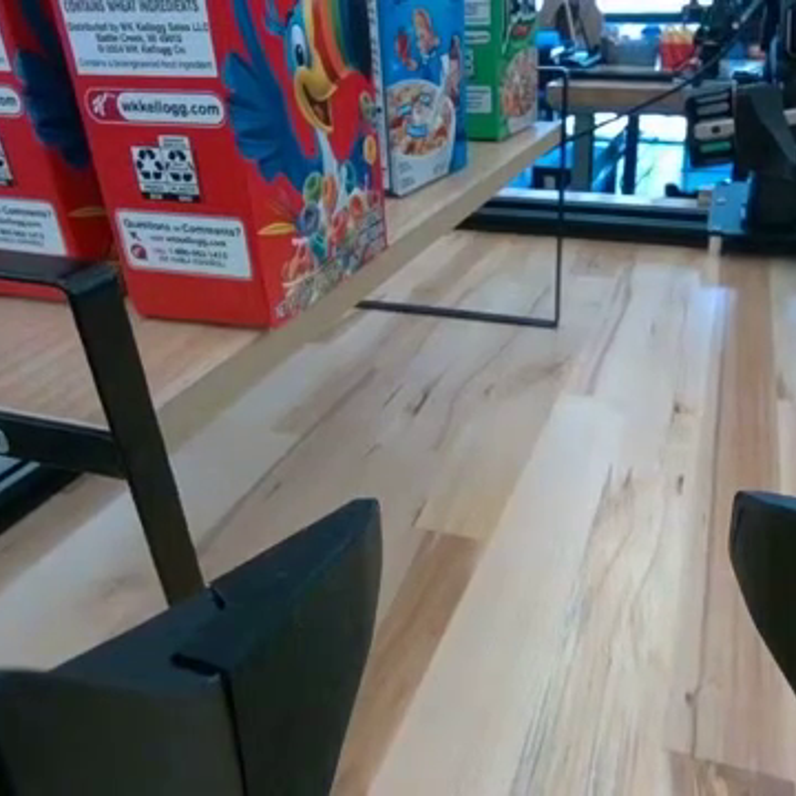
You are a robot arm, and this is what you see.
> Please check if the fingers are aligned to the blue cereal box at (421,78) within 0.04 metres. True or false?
false
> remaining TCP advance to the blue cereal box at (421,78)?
around 229 millimetres
